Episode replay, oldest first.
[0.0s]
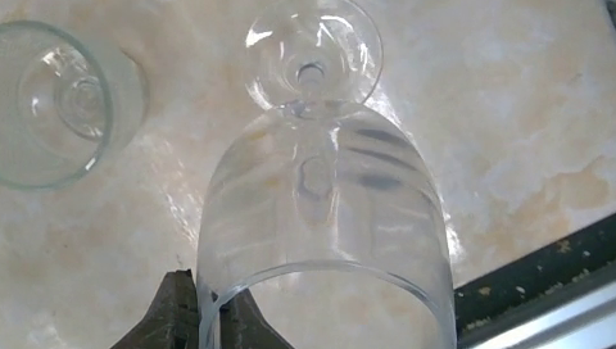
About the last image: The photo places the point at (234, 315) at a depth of 107 mm.
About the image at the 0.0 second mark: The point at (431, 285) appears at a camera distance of 141 mm.
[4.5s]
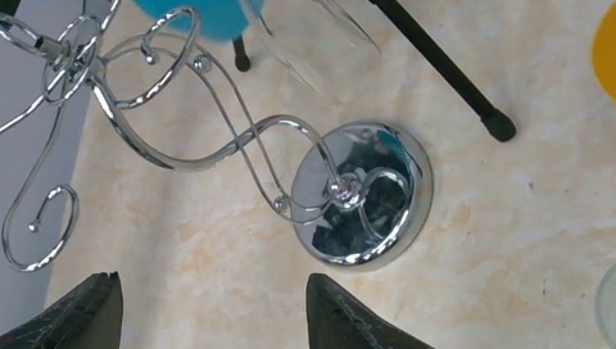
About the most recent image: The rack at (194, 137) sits 733 mm from the camera.
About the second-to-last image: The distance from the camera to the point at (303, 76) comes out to 322 mm.
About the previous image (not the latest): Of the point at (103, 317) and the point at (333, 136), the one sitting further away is the point at (103, 317).
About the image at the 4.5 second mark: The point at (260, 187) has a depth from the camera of 626 mm.
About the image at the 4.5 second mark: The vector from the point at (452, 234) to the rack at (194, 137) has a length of 379 mm.
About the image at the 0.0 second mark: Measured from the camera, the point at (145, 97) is 310 mm away.
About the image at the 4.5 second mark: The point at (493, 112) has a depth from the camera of 470 mm.
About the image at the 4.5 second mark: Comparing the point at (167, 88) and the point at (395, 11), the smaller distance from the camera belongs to the point at (395, 11).
